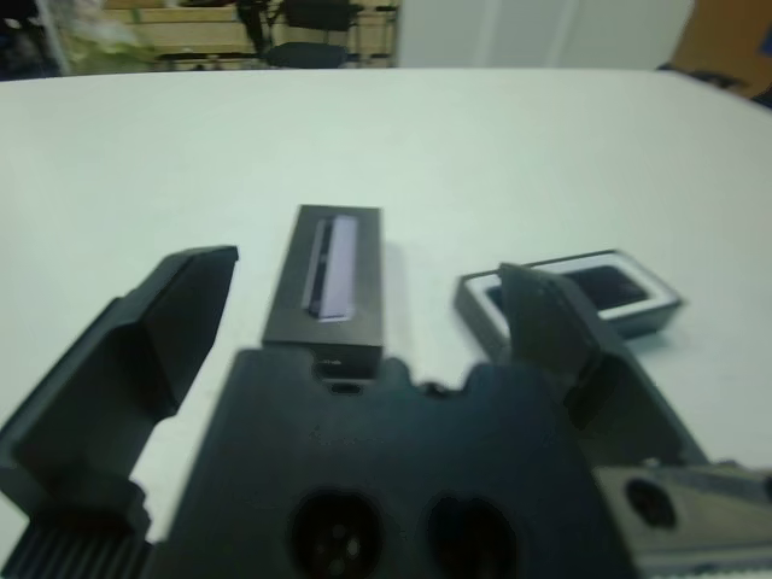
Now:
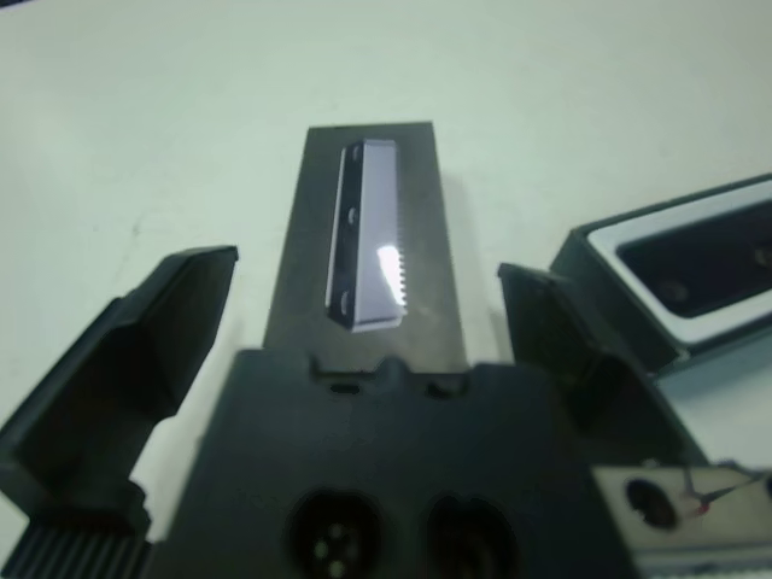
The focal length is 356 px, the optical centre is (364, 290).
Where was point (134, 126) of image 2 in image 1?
[168, 191]
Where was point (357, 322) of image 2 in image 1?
[323, 315]
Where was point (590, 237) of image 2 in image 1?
[467, 282]
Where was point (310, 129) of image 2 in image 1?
[302, 205]
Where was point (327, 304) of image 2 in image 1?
[304, 307]
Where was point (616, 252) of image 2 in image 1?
[485, 292]
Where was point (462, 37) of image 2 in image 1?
[415, 155]
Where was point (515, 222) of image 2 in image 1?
[435, 276]
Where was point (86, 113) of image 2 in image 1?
[128, 178]
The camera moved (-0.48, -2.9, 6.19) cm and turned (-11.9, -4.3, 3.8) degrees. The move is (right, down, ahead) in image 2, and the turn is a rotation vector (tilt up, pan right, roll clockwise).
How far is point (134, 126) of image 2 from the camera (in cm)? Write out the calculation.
In image 1: (168, 191)
Lens distortion: small
With the camera's turn undone = (168, 191) rotated by (11.9, 4.3, -3.8) degrees = (179, 125)
Shift in x = 179 - 134 = 45 px
Pixels from centre = 179 - 364 = -185 px
Depth = (focal length × move right - pixels from centre × move ahead) / shift = (356 × (-0.48) - (-185) × 6.19) / 45 = (-170.88 - (-1145.15)) / 45 = 974.27 / 45 = 21.7 cm
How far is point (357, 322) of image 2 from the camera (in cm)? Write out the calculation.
In image 1: (323, 315)
Lens distortion: small
With the camera's turn undone = (323, 315) rotated by (11.9, 4.3, -3.8) degrees = (349, 243)
Shift in y = 243 - 322 = -79 px
Pixels from centre = 243 - 290 = -47 px
Depth = (focal length × move down - pixels from centre × move ahead) / shift = (356 × (-2.9) - (-47) × 6.19) / (-79) = (-1032.4 - (-290.93)) / (-79) = -741.47 / (-79) = 9.4 cm
